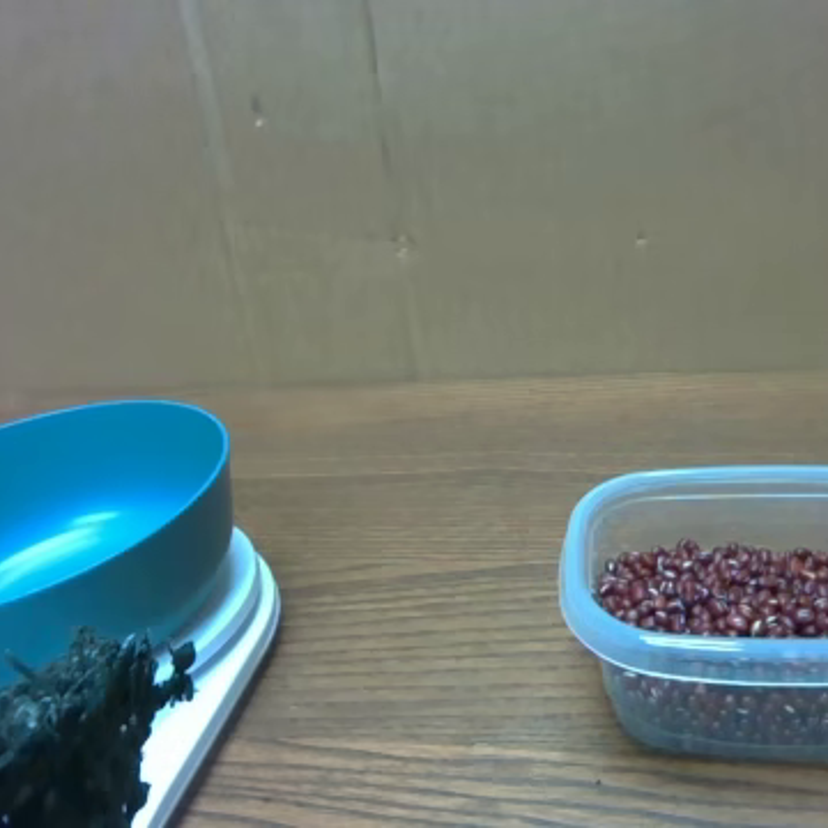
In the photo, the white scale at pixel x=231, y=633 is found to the left of the gripper.
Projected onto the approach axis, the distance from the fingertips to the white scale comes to 7.3 in.
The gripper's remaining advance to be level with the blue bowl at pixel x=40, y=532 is 9.7 in.
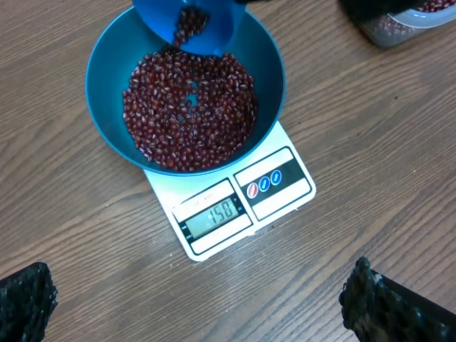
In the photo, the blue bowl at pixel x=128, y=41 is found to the left of the gripper.
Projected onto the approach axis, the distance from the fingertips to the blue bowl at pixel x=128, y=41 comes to 9.7 in.
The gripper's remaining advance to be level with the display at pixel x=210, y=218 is 7.6 in.
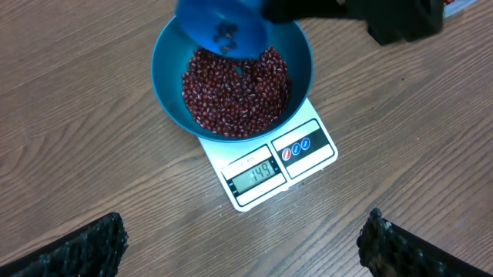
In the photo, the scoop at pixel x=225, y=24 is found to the left of the gripper.
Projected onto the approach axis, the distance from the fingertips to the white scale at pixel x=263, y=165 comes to 8.0 in.
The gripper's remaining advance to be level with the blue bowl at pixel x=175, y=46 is 9.2 in.
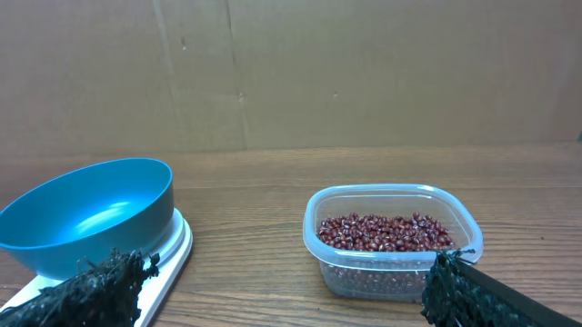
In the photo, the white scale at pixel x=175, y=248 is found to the left of the gripper.
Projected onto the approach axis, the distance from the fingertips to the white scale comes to 7.5 in.
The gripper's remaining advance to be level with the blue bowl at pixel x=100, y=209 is 9.8 in.
